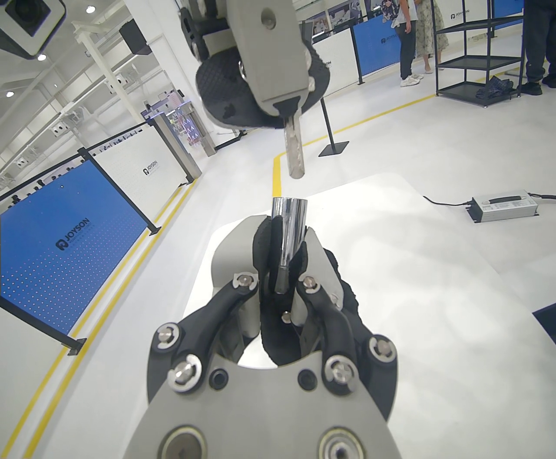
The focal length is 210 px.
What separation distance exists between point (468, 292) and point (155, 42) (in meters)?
5.59

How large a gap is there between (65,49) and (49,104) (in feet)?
4.57

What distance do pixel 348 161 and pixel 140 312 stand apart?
2.30m

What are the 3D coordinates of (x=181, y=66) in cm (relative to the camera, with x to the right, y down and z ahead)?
(-168.4, -331.2, 395.9)

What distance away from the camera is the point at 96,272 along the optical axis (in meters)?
1.94

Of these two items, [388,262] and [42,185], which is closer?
[388,262]

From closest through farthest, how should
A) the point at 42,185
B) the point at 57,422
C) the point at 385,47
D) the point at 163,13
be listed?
the point at 57,422
the point at 42,185
the point at 163,13
the point at 385,47

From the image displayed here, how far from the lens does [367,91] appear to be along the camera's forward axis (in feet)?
11.78

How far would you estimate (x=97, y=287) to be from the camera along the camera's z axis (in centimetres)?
191.2

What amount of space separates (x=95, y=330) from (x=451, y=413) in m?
2.29

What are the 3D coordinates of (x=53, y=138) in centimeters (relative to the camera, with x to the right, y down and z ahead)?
(-502.9, -224.6, 451.6)

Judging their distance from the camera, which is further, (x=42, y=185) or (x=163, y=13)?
(x=163, y=13)

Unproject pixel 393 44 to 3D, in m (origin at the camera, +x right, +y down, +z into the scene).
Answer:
(2.464, -3.638, 3.718)

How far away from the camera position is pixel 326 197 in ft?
2.01

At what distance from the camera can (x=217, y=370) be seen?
0.06 m

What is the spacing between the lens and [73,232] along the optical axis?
183.3cm

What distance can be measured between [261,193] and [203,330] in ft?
7.50

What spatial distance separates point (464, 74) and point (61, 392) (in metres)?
5.00

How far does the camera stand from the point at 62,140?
4.63m

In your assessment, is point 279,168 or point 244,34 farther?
point 279,168

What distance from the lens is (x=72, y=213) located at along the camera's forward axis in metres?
1.86

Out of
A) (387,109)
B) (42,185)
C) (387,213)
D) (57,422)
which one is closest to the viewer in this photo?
(387,213)

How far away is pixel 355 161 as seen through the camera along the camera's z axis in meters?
2.01
